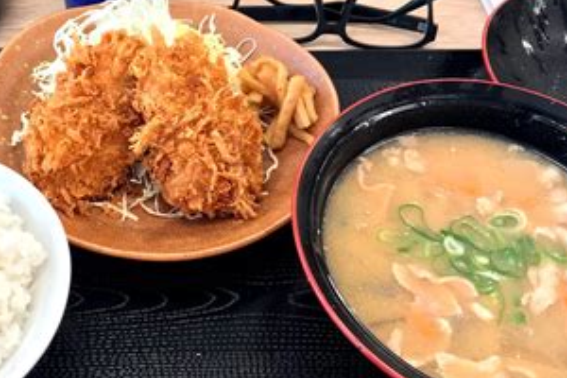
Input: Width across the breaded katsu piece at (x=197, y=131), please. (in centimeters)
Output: 7.3 centimeters.
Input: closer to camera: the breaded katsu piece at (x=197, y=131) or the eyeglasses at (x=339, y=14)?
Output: The breaded katsu piece.
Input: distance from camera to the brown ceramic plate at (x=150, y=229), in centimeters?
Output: 66.2 centimeters.
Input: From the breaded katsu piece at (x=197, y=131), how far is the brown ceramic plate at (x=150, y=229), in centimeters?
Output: 6.4 centimeters.
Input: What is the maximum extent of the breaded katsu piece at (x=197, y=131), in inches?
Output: 4.4 inches.
